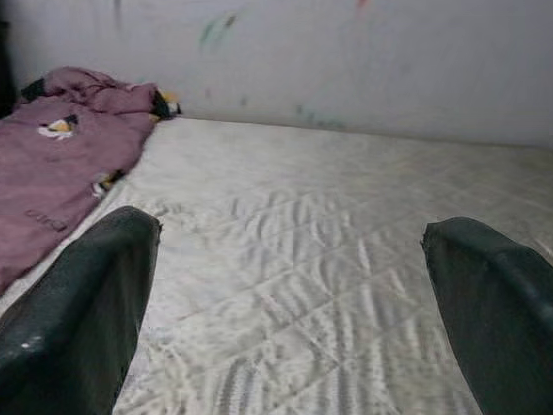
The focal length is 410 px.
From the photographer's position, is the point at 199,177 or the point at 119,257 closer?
the point at 119,257

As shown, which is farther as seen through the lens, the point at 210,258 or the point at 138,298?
the point at 210,258

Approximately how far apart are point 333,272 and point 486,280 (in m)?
0.65

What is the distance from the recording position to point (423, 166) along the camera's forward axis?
3.681 feet

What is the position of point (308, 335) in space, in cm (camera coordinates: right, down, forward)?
(4.6, 18.5, 58.8)

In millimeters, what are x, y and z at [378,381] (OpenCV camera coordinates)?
(132, 227, 533)

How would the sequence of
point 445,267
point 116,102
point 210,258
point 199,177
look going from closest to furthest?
point 445,267
point 210,258
point 199,177
point 116,102

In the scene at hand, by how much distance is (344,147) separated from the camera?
1.19 meters

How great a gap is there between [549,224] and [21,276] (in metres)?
1.05

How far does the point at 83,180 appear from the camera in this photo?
87.7 centimetres

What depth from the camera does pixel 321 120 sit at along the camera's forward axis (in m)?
1.32

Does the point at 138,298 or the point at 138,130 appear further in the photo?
the point at 138,130

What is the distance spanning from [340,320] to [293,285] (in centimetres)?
10.0

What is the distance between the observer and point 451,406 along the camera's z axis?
1.679ft

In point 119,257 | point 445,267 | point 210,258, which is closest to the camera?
point 119,257

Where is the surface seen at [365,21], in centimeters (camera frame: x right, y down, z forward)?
(25.2, -53.0, 117.1)

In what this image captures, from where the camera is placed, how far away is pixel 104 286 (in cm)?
6.7

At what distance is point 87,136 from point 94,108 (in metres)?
0.20

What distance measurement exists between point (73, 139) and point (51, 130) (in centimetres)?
7.9

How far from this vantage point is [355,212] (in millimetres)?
890

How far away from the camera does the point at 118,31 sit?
1234 mm

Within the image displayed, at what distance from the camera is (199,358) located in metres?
0.54

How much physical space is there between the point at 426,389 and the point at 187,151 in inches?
32.11
